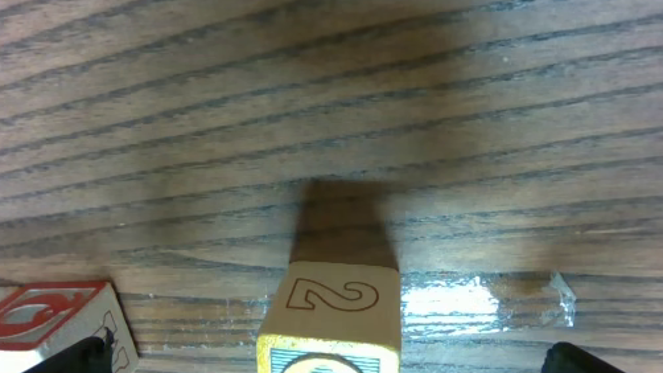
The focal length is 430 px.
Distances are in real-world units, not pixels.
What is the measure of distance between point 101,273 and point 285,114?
2.94 inches

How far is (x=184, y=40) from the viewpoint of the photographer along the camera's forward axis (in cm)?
9.8

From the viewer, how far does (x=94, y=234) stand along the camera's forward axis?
0.120 meters

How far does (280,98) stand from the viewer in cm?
9.9

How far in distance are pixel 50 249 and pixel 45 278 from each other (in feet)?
0.037

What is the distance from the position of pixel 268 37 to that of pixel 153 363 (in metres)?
0.107

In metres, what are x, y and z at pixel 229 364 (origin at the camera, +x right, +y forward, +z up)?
(-0.032, 0.131, -0.055)

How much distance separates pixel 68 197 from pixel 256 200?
0.175 feet

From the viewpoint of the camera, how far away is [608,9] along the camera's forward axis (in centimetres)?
8.4

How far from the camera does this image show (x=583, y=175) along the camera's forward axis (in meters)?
0.096

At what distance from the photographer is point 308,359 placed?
87mm

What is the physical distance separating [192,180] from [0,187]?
5.6 centimetres

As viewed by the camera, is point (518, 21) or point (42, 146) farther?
point (42, 146)

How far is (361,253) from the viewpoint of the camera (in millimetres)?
111

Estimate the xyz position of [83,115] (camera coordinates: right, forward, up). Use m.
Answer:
(-0.061, 0.108, 0.017)

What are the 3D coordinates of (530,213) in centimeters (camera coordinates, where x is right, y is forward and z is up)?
(4.7, 10.1, -0.6)

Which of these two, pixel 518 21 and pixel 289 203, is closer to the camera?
pixel 518 21

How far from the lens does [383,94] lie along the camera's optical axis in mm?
96

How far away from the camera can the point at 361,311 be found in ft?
0.308

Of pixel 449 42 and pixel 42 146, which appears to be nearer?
pixel 449 42
